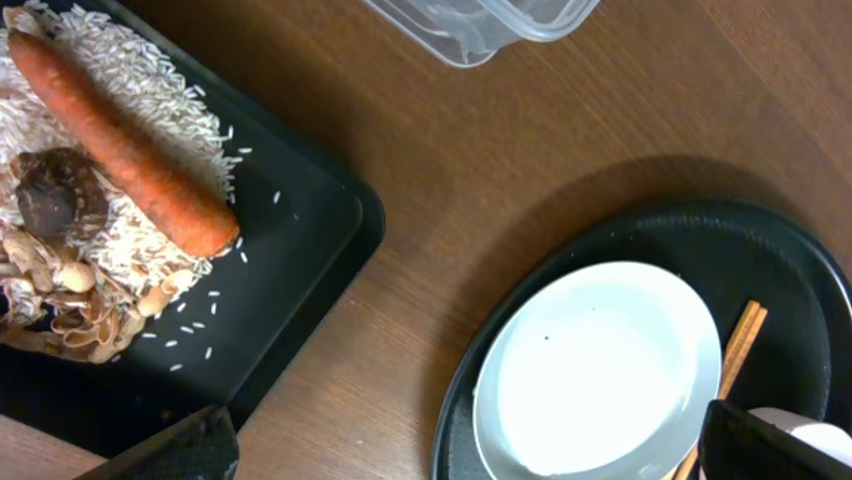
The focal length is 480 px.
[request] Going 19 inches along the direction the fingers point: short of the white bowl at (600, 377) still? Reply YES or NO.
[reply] NO
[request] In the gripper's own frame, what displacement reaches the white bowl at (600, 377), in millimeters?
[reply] It's 92 millimeters right, 155 millimeters down and 201 millimeters forward in the gripper's frame.
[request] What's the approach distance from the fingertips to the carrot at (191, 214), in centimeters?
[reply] Roughly 14.2 centimeters.
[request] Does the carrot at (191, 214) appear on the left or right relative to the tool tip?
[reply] I'd say left.
